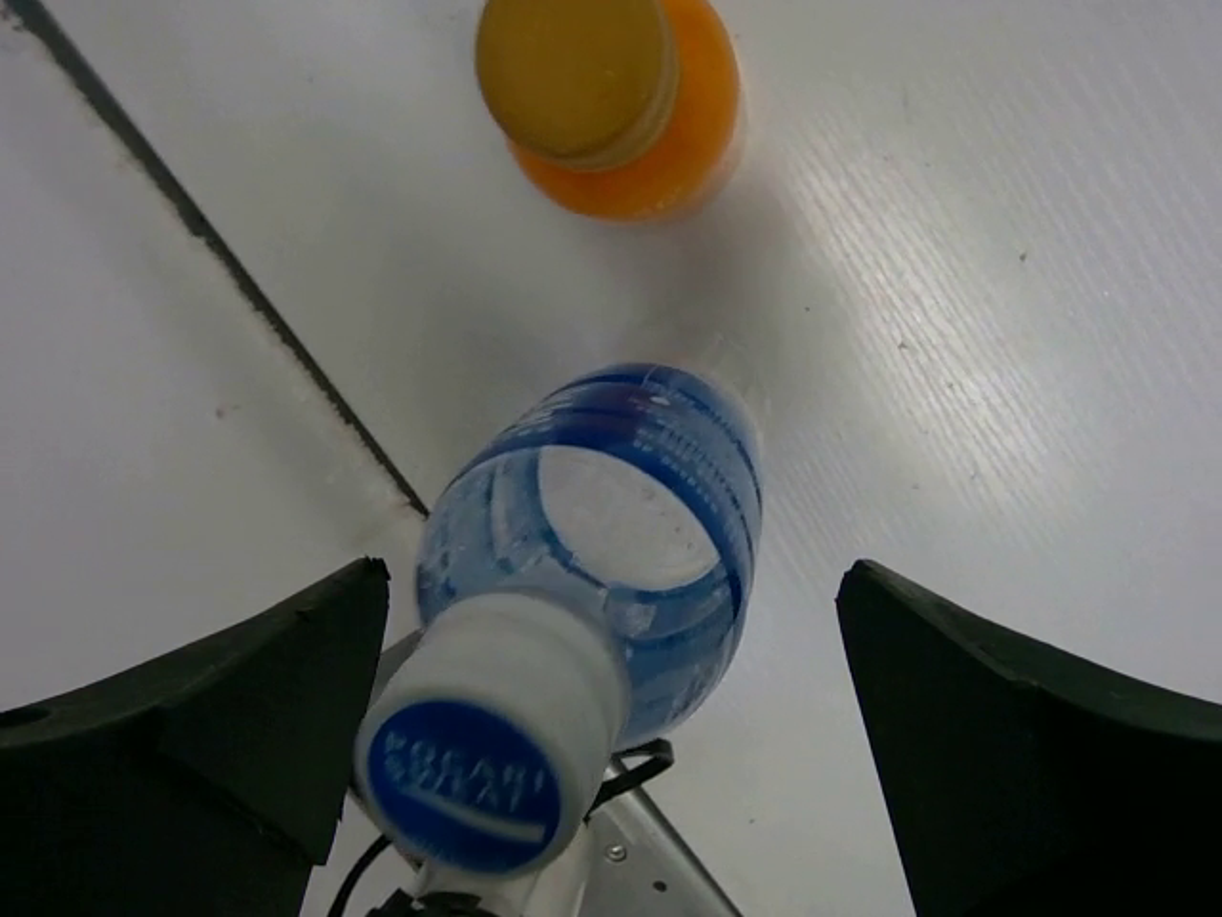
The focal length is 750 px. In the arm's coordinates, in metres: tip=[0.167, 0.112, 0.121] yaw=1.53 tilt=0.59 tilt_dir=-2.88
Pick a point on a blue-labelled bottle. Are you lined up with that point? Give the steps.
Blue-labelled bottle: pixel (587, 553)
Going straight down, the gripper lands at: (686, 418)
Error right in the image ≈ 0.002 m
Error up in the image ≈ 0.017 m, ignoring height (the point only appears below the landing spot because of the viewpoint)
Image right, in the arm's axes = (cos(yaw), sin(yaw)) = (cos(1.53), sin(1.53)) = (0.041, 0.999)
Image up, in the arm's axes = (-sin(yaw), cos(yaw)) = (-0.999, 0.041)
Move = error right × image right + error up × image up = 0.002 × (0.041, 0.999) + 0.017 × (-0.999, 0.041) = (-0.017, 0.003) m
Target = tip + move = (0.167, 0.112) + (-0.017, 0.003) = (0.150, 0.115) m
Distance to move = √((-0.017)² + 0.003²) = 0.017 m
Lined up (within 0.02 m)? 0.017 < 0.02, so yes
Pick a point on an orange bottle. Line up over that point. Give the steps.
Orange bottle: pixel (608, 94)
Going straight down, the gripper lands at: (686, 418)
Error right in the image ≈ -0.005 m
Error up in the image ≈ 0.091 m
Image right, in the arm's axes = (cos(yaw), sin(yaw)) = (cos(1.53), sin(1.53)) = (0.041, 0.999)
Image up, in the arm's axes = (-sin(yaw), cos(yaw)) = (-0.999, 0.041)
Move = error right × image right + error up × image up = -0.005 × (0.041, 0.999) + 0.091 × (-0.999, 0.041) = (-0.091, -0.001) m
Target = tip + move = (0.167, 0.112) + (-0.091, -0.001) = (0.076, 0.111) m
Distance to move = √((-0.091)² + (-0.001)²) = 0.091 m
Already lined up (within 0.02 m)? 0.091 ≥ 0.02, so no
